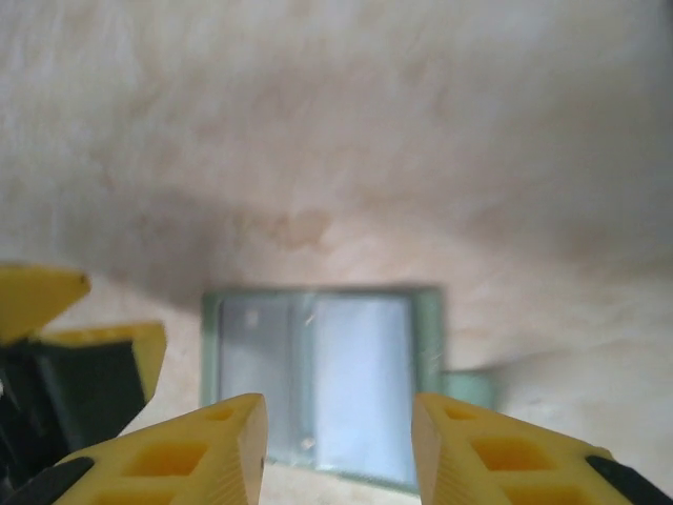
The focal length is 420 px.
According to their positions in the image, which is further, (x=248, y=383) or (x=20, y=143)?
(x=20, y=143)

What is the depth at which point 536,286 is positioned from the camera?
19.4 cm

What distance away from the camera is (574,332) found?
186mm

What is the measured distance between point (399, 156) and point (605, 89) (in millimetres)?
100

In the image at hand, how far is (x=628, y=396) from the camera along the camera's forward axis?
17.5 centimetres

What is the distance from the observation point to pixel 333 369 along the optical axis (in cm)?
23.9

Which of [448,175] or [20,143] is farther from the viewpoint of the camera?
[20,143]

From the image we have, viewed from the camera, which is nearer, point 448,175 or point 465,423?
point 465,423

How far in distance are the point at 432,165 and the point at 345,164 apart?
53 millimetres

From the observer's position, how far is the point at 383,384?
0.225 m

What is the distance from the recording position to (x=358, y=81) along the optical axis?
0.808 feet

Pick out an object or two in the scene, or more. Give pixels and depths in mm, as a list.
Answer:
- card holder (337, 368): 238 mm

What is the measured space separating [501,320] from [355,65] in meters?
0.168

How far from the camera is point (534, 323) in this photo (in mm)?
194

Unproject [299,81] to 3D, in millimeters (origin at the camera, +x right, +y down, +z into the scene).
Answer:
(-24, -113, 266)

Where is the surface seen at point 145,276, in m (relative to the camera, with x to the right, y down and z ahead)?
(-0.147, 0.015, 0.318)

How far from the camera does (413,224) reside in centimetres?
22.4

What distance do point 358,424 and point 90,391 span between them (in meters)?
0.134
